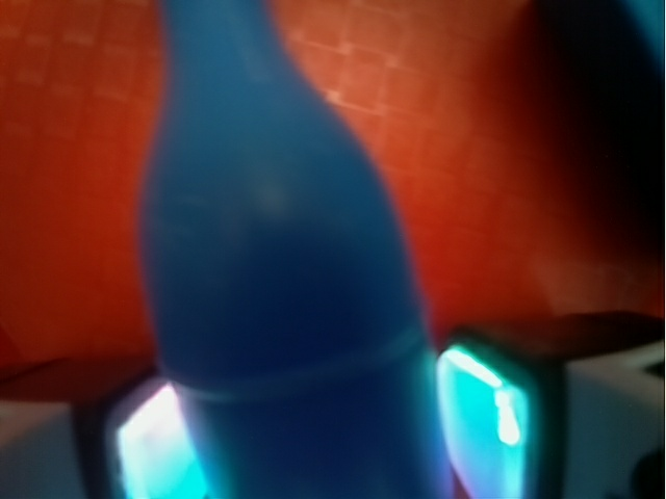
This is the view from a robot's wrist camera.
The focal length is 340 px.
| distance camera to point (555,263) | 67 millimetres |
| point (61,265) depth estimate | 63 millimetres |
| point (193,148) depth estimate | 58 millimetres |
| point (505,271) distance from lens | 67 millimetres |
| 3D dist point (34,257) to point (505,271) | 93 millimetres |
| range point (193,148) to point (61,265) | 35 millimetres |
